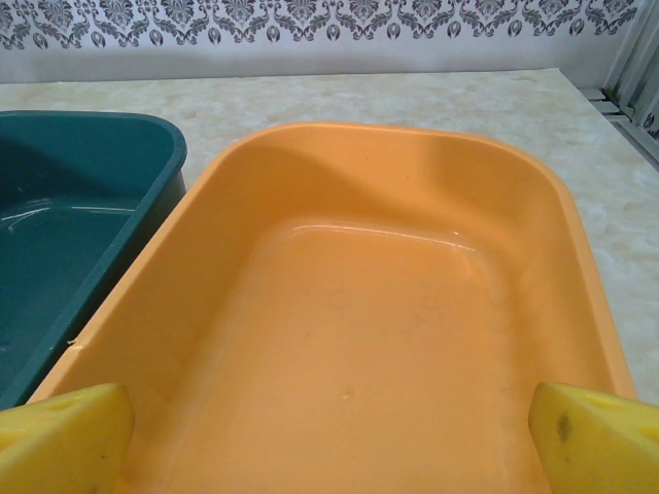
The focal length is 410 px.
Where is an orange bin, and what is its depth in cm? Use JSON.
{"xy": [344, 318], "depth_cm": 20.3}
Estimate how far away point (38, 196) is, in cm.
26.8
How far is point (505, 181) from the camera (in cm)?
19.8
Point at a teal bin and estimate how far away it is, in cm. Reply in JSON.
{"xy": [93, 180], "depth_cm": 26.1}
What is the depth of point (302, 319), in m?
0.20
